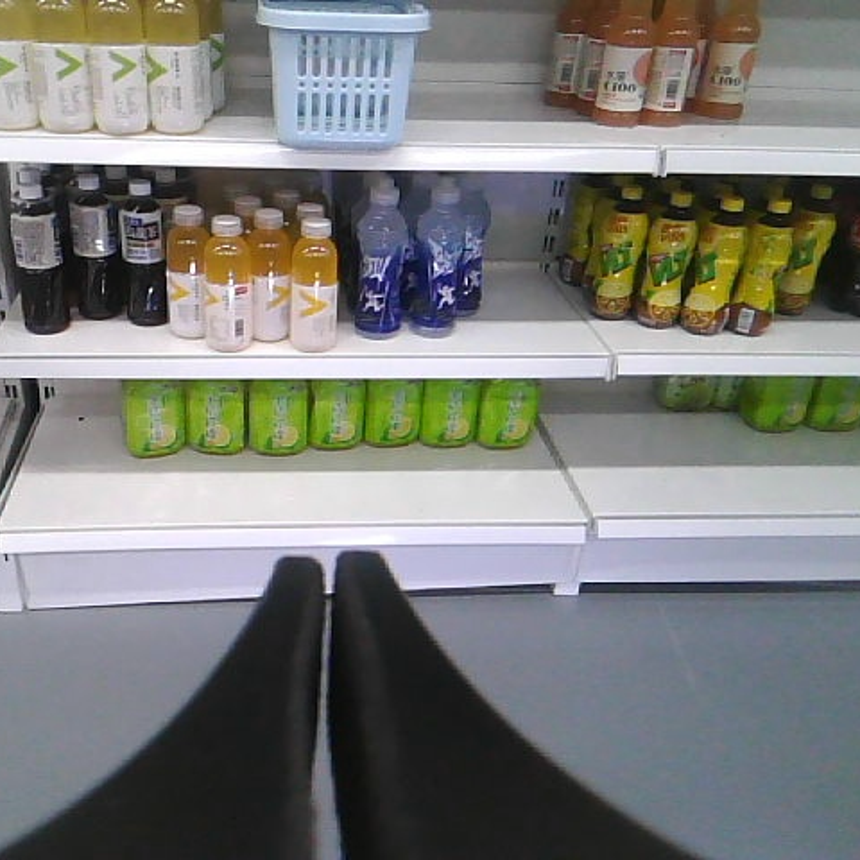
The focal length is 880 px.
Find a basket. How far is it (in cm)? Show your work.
Location: (343, 92)
Endpoints: (271, 75), (412, 75)
Size in the image = 412 - 271 = 141 px
Actual size: about 16.6 cm
Distance = focal length * actual size / size in the image = 880 * 16.6 / 141 = 103.6 cm
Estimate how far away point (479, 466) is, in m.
1.487
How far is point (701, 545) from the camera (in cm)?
140.2
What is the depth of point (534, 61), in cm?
142.0
